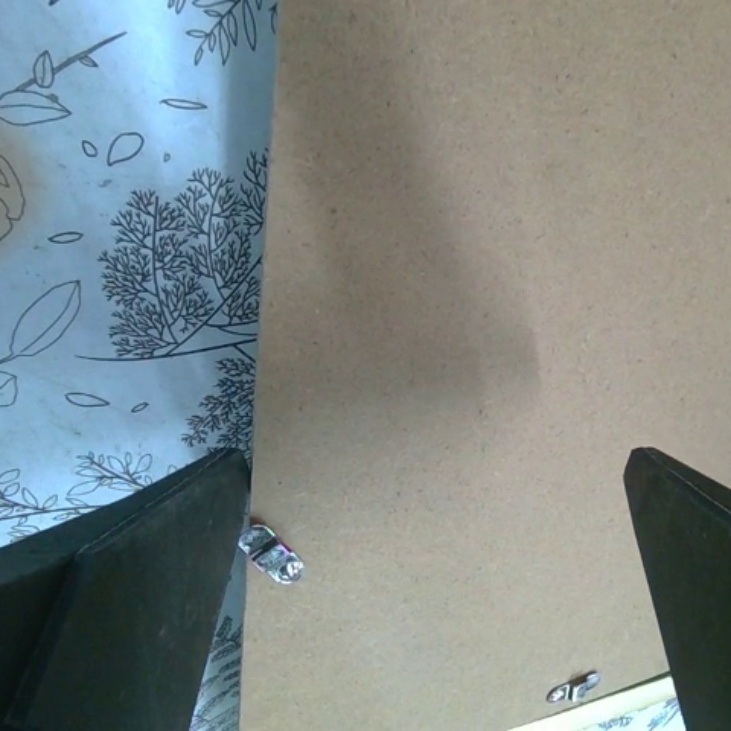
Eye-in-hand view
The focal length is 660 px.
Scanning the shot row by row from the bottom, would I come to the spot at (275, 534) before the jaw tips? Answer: yes
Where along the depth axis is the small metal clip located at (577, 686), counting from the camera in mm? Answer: 249
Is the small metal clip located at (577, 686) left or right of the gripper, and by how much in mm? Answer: right 51
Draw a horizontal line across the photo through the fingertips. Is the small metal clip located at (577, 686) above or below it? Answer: below
